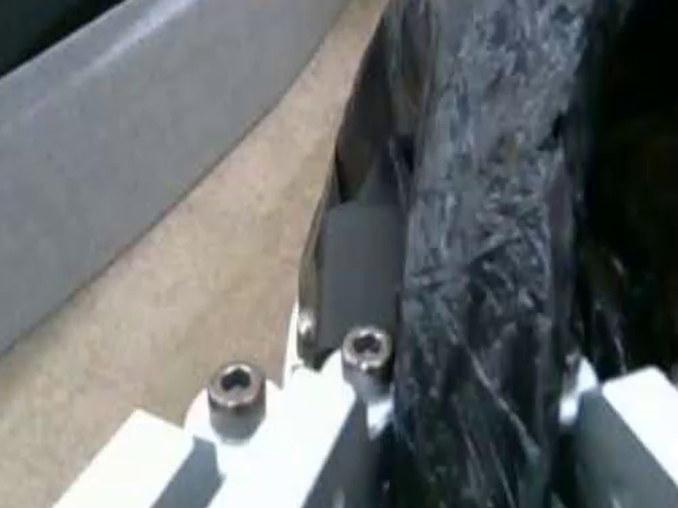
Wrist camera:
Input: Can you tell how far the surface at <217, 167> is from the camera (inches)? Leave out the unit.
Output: 30.8
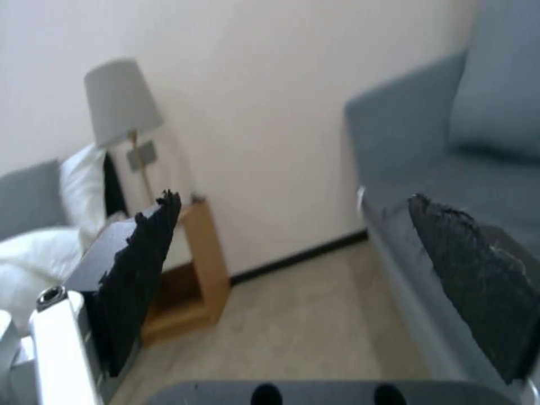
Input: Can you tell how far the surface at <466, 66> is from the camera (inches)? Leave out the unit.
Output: 42.0
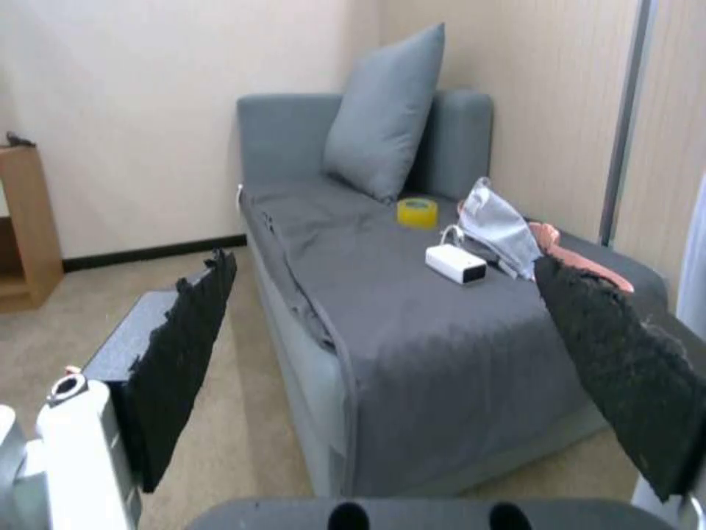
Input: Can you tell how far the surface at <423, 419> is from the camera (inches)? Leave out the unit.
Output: 21.7
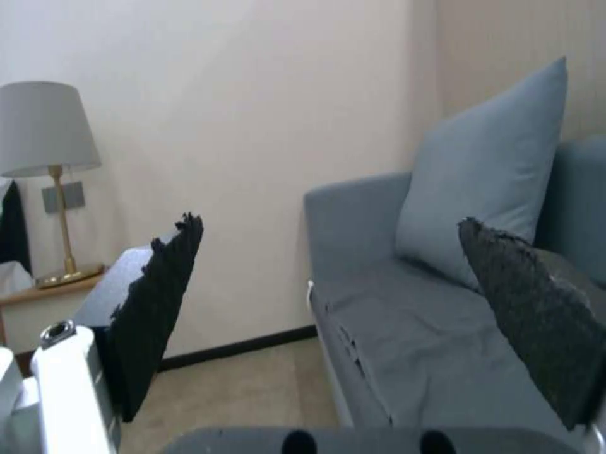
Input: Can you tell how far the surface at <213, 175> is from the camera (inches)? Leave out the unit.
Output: 60.1
